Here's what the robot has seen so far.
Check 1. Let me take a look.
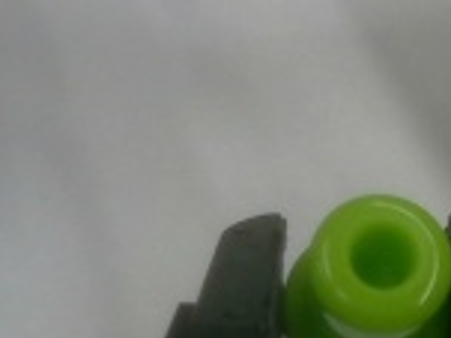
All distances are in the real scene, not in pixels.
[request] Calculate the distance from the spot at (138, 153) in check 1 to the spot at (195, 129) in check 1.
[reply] 0.8 in
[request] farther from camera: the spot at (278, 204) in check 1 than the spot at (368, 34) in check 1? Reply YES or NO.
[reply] NO
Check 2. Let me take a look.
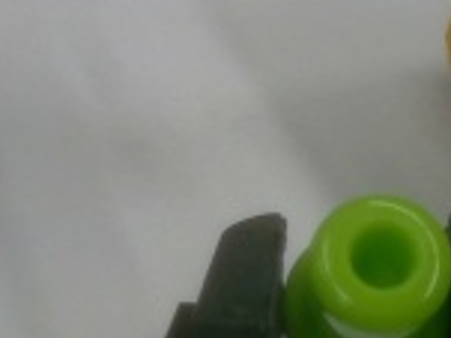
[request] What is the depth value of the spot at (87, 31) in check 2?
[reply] 12.8 in
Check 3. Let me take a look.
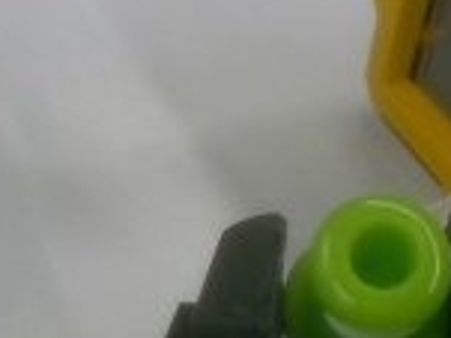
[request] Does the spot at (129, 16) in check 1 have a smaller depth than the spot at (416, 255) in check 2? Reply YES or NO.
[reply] NO
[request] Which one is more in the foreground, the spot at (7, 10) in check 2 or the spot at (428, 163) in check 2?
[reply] The spot at (428, 163) in check 2
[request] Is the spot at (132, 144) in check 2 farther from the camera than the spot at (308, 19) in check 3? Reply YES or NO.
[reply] NO
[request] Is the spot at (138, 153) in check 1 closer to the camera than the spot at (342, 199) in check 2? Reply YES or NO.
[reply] YES
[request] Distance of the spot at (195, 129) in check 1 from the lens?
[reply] 9.0 in
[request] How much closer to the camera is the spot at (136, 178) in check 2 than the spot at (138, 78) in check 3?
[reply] 3.0 in
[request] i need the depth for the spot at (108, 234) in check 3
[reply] 10.7 in
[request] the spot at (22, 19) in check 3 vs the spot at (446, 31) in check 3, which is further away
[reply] The spot at (22, 19) in check 3
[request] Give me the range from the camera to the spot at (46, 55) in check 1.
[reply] 9.8 in
